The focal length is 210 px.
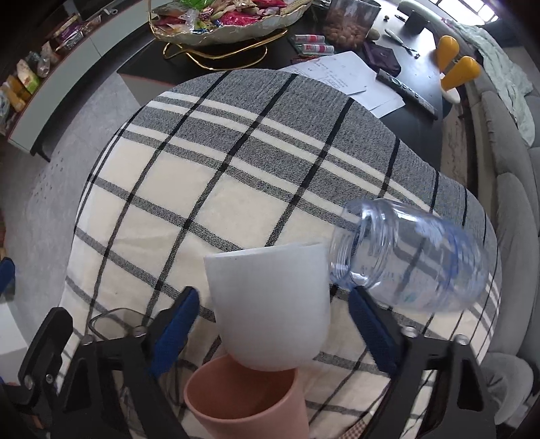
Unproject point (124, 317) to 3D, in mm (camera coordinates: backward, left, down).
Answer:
(-133, 126, 72)

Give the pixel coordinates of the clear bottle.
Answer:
(415, 256)

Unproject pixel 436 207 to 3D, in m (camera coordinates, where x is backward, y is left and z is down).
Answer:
(-0.164, -0.167, -0.026)

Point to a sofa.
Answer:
(506, 134)

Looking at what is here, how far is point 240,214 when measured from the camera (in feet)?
0.493

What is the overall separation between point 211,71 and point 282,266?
0.346 metres

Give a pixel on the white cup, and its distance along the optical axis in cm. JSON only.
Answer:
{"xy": [270, 304], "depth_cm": 8.6}

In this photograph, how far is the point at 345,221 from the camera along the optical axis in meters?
0.152

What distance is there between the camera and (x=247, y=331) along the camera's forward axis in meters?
0.089

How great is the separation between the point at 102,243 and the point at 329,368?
0.224 m

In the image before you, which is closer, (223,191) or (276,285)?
(276,285)

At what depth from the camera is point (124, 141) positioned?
14.9 cm

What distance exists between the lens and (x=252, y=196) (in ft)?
0.499

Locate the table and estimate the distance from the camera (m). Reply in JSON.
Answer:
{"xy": [236, 176], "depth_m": 0.153}

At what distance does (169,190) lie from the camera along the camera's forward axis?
0.484ft

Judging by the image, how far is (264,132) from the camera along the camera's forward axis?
15.8cm

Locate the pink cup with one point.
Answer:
(246, 398)

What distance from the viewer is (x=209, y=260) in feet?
0.314

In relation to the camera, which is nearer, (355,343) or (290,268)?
(290,268)

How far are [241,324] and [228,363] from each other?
5.8 cm

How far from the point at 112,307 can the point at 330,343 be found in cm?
18.8

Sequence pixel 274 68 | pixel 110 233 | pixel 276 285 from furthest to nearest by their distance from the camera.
pixel 274 68
pixel 110 233
pixel 276 285
